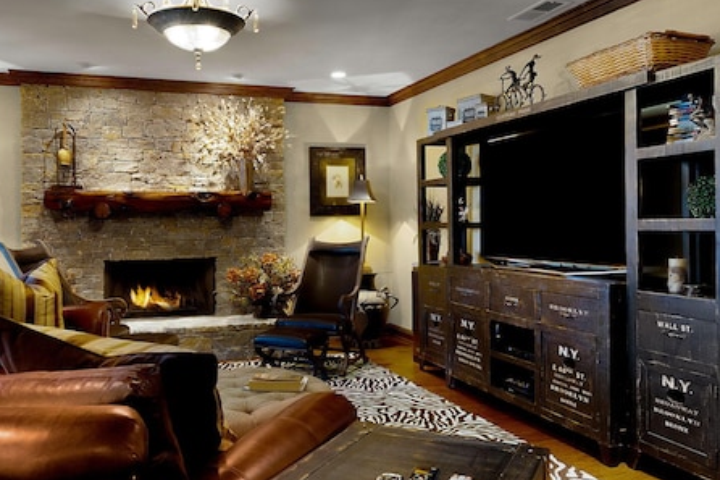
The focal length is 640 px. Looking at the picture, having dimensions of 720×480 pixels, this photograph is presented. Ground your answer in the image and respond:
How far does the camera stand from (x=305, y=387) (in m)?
3.03

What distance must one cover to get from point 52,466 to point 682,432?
9.33 feet

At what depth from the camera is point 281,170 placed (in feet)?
21.8

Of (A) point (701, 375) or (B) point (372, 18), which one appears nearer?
(A) point (701, 375)

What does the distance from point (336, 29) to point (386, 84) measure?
192cm

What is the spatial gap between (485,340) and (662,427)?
142cm

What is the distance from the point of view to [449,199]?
4.97 metres

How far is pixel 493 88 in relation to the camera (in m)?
5.27

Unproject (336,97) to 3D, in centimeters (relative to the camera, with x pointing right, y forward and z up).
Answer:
(-26, 686, 153)

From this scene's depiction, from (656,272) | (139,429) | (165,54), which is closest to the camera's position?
(139,429)

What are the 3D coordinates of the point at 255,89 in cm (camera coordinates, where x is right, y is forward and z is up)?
(-107, 646, 153)

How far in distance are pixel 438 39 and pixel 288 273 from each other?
255 cm

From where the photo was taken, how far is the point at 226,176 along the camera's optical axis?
252 inches

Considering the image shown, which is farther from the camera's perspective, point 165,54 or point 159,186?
point 159,186

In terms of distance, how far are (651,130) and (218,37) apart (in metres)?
2.47

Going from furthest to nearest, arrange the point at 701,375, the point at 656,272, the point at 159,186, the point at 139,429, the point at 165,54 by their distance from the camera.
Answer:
1. the point at 159,186
2. the point at 165,54
3. the point at 656,272
4. the point at 701,375
5. the point at 139,429

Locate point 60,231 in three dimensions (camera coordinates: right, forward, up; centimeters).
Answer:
(-281, 589, 8)

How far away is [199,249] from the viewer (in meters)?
6.35

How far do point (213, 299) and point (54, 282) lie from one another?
9.06 ft

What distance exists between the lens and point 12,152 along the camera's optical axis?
5798 millimetres

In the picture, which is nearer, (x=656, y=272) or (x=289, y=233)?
(x=656, y=272)

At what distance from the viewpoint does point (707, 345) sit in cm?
286

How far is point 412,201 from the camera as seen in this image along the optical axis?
21.8ft
